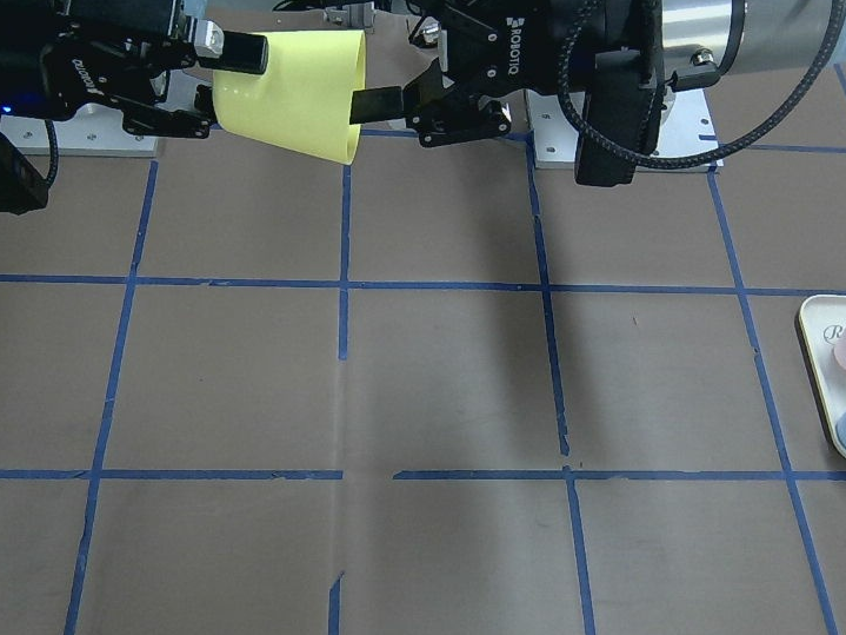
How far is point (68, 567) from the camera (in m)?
0.792
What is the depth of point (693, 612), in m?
0.800
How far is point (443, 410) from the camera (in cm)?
89.3
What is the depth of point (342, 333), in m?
0.937
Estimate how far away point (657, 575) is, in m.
0.818
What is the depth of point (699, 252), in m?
1.024
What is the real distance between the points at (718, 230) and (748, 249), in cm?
4.4
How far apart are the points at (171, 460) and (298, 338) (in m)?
0.194
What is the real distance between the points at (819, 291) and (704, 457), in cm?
28.1
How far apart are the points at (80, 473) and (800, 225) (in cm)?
90.5
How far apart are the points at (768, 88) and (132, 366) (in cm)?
94.3
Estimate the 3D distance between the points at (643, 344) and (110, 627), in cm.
63.7
